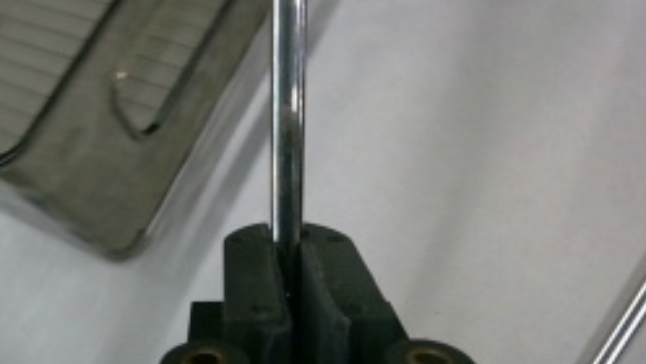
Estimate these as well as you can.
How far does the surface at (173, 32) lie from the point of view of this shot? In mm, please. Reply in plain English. Along the camera's viewing axis, the surface at (173, 32) is 171 millimeters out.
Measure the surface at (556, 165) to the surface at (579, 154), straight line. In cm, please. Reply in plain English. Measured in 3D, the distance from the surface at (556, 165) to the surface at (579, 154) is 0.8 centimeters.
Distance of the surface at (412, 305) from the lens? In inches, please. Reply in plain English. Measured from the camera, the surface at (412, 305) is 7.0 inches away.
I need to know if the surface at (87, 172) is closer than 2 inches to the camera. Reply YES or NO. NO
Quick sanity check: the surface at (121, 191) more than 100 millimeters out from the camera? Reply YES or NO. YES
